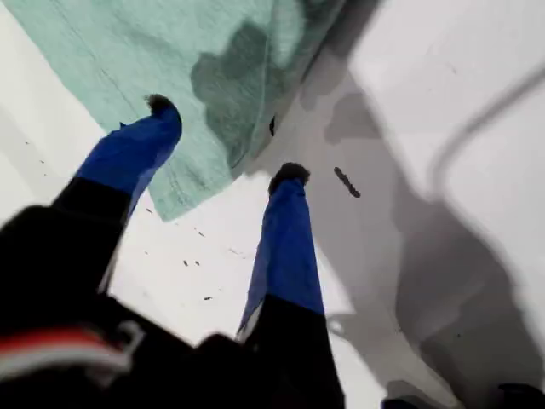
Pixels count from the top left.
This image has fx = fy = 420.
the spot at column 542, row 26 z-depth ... 101 millimeters
